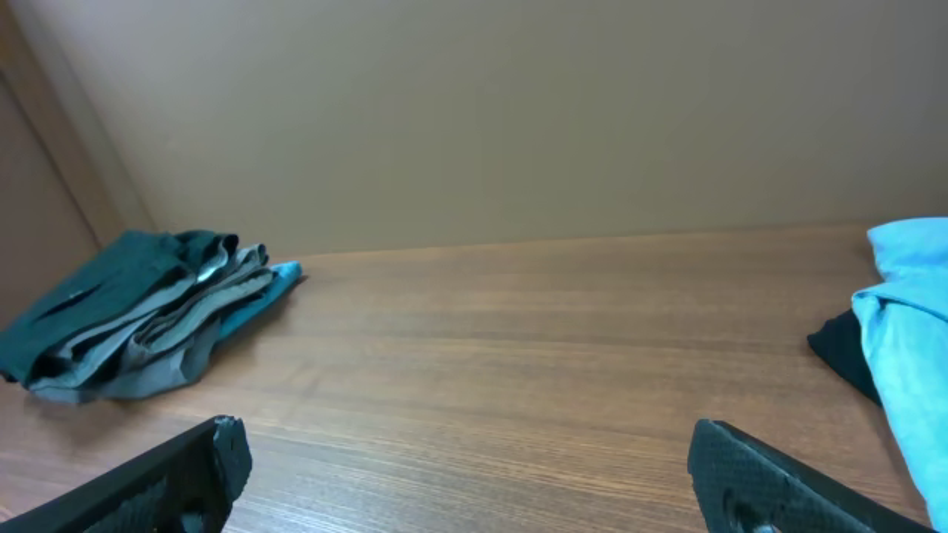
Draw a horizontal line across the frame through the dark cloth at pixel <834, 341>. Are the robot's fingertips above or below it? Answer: below
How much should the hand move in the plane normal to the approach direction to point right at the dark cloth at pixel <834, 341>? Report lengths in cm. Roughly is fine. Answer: right: 26 and down: 12
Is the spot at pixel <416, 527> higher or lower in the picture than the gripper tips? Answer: lower
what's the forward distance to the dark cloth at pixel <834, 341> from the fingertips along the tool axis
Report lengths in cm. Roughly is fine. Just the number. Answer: 22
